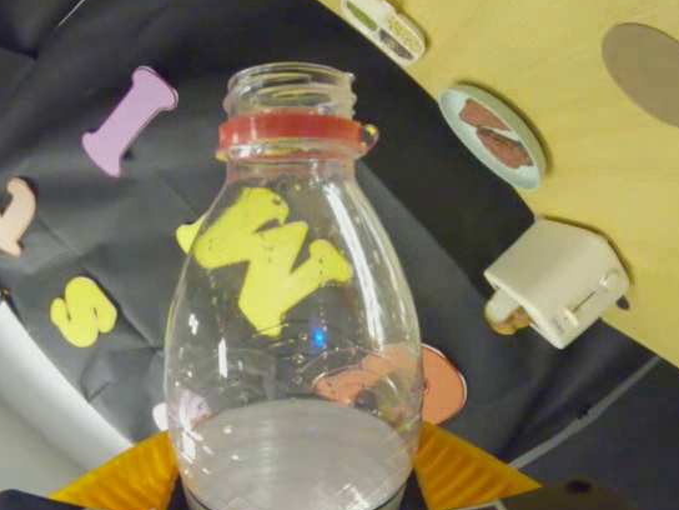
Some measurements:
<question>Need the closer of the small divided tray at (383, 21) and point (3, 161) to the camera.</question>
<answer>The small divided tray at (383, 21), by the look of it.</answer>
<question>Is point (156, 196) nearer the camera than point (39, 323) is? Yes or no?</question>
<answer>yes</answer>
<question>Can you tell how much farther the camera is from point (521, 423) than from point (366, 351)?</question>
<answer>About 77.8 cm.</answer>
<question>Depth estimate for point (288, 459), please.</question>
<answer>7.2 cm from the camera.</answer>
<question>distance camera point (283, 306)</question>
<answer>Roughly 7.4 cm from the viewpoint.</answer>
